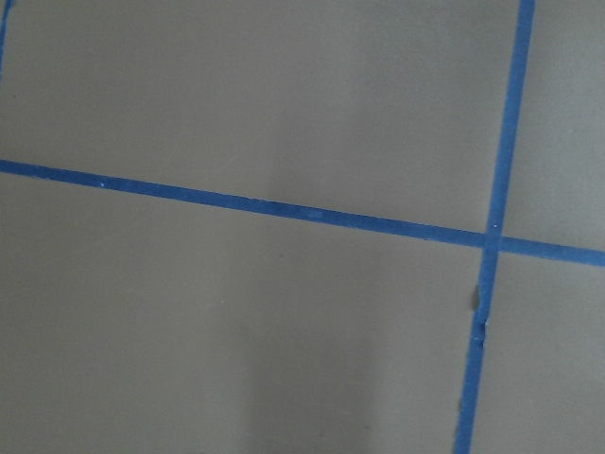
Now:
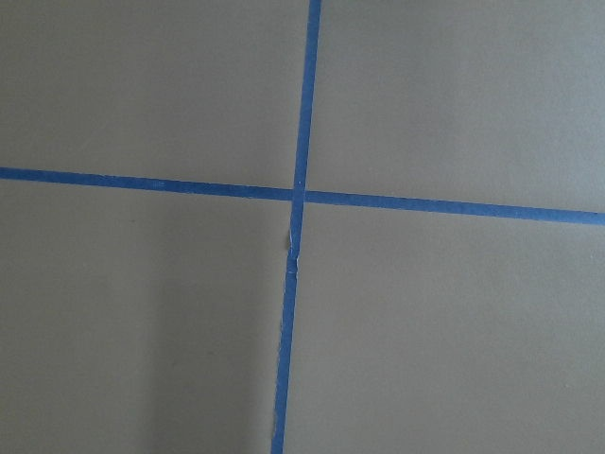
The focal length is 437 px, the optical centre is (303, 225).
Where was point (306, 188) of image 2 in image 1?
[503, 234]
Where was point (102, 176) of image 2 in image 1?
[249, 200]
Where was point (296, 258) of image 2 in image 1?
[484, 321]
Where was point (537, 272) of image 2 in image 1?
out of view
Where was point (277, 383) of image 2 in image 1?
out of view
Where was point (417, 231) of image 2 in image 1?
out of view
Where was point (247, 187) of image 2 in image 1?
[425, 226]
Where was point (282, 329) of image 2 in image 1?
[459, 410]
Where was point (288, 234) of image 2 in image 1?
[476, 289]
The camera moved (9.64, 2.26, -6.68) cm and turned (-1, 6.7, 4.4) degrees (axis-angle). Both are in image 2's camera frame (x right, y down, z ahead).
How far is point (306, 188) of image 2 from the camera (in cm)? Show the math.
Match in image 1: (503, 234)
Lens distortion: small
Corrected for the turn = (503, 234) rotated by (1, -6.7, -4.4) degrees = (444, 213)
Disparity in x = 444 - 306 = 138 px
Pixels from centre = 444 - 303 = 141 px
Depth = (focal length * move right - pixels from centre * move ahead) / disparity = (437 * 9.64 - 141 * (-6.68)) / 138 = (4212.68 - (-941.88)) / 138 = 5154.56 / 138 = 37.4 cm
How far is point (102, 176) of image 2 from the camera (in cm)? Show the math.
Match in image 1: (249, 200)
Lens distortion: small
Corrected for the turn = (249, 200) rotated by (1, -6.7, -4.4) degrees = (194, 198)
Disparity in x = 194 - 102 = 92 px
Pixels from centre = 194 - 303 = -109 px
Depth = (focal length * move right - pixels from centre * move ahead) / disparity = (437 * 9.64 - (-109) * (-6.68)) / 92 = (4212.68 - 728.12) / 92 = 3484.56 / 92 = 37.9 cm
